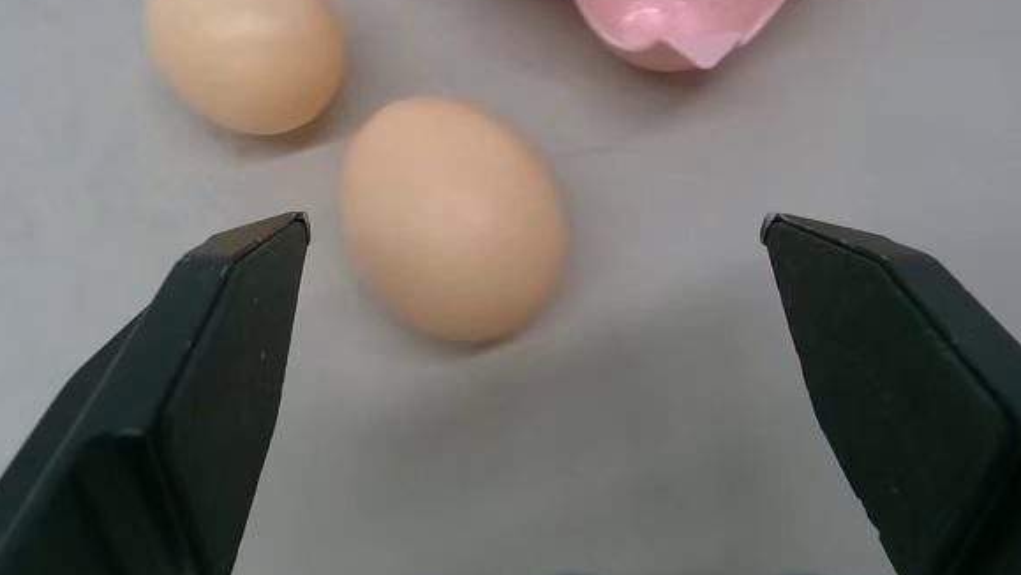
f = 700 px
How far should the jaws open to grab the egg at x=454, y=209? Just about 4.9 cm.
